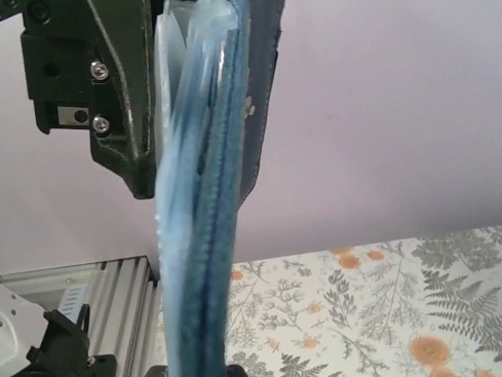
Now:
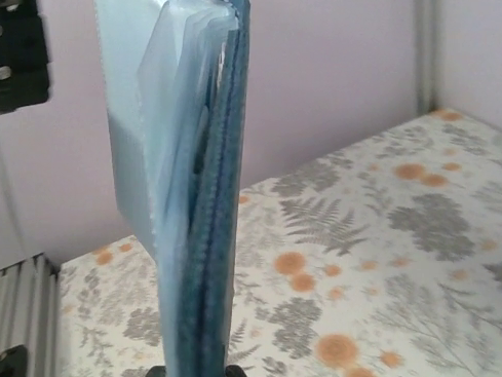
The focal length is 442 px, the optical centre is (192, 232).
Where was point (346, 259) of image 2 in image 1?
out of view
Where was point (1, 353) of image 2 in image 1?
[90, 358]
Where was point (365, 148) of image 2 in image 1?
out of view
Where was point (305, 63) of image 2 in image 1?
[492, 120]
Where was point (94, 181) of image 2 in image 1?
hidden
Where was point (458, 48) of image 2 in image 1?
out of view
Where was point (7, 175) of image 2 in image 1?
hidden
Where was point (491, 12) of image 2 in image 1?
out of view
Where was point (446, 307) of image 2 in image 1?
out of view
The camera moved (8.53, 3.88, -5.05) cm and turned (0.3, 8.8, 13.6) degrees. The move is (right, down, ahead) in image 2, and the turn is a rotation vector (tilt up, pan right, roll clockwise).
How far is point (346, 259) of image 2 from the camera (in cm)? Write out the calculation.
In image 1: out of view, so can't triangulate
Estimated depth ≈ 55.2 cm
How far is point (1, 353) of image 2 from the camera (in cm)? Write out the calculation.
In image 1: (90, 358)
Lens distortion: small
With the camera's turn undone = (90, 358) rotated by (-0.3, -8.8, -13.6) degrees = (51, 396)
Parallax in x = 51 − 1 = 50 px
Pixels from centre = 51 − 192 = -141 px
Depth = (focal length × move right − pixels from centre × move ahead) ÷ parallax = (442 × 8.53 − (-141) × (-5.05)) ÷ 50 = (3770.26 − 712.05) ÷ 50 = 3058.21 ÷ 50 = 61.2 cm
